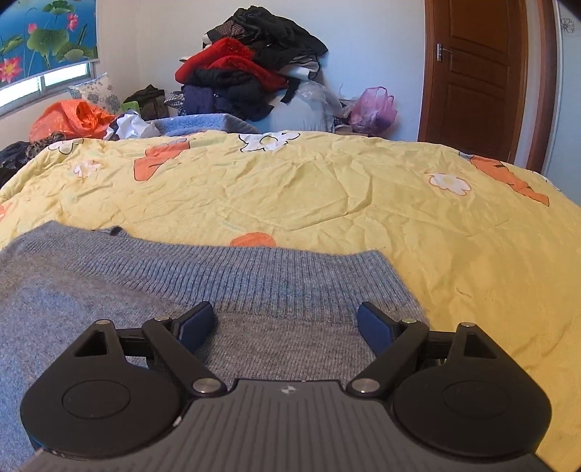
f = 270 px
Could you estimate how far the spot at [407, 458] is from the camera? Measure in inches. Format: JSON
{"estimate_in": 1.3}
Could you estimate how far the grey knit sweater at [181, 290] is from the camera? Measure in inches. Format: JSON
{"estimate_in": 6.2}
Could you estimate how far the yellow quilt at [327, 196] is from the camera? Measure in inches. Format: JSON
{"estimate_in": 10.8}
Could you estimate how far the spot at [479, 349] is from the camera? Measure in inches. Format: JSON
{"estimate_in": 2.7}
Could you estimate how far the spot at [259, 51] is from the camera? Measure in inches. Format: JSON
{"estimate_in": 52.5}
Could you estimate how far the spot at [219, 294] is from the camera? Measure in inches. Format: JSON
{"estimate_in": 6.1}
